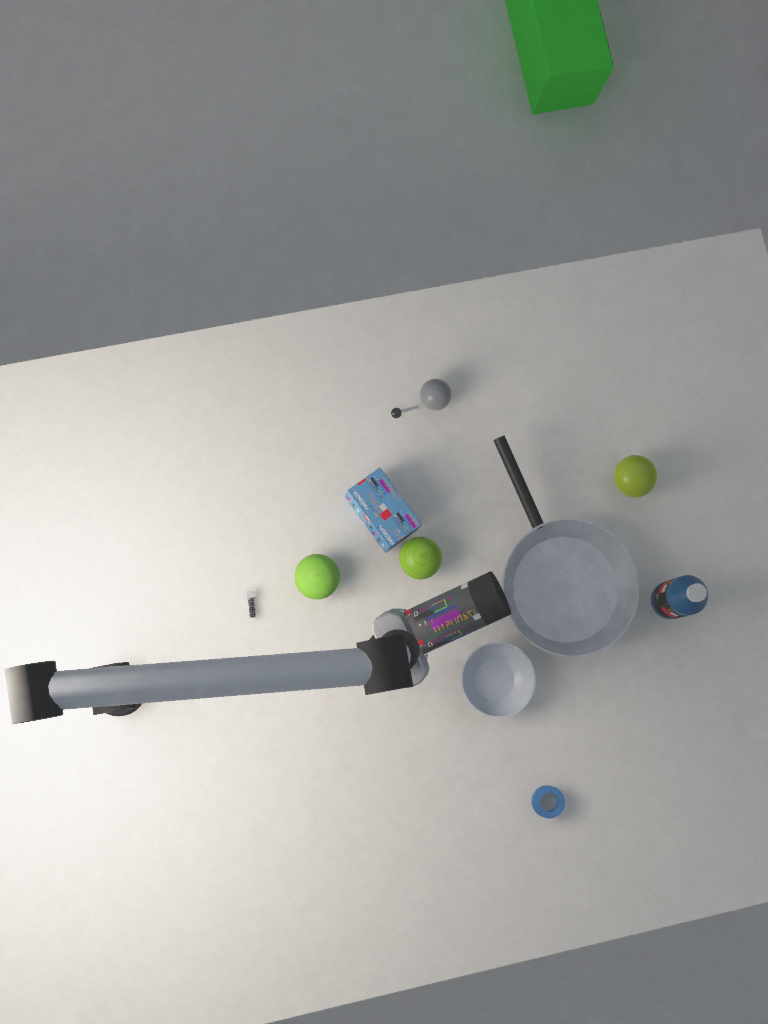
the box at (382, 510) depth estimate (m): 2.2
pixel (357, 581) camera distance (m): 2.3
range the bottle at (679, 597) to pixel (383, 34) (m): 1.7
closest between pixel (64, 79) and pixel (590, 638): pixel (590, 638)
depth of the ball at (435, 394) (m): 2.3
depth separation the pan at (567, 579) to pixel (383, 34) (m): 0.9
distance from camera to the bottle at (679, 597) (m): 2.2
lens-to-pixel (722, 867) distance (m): 2.3
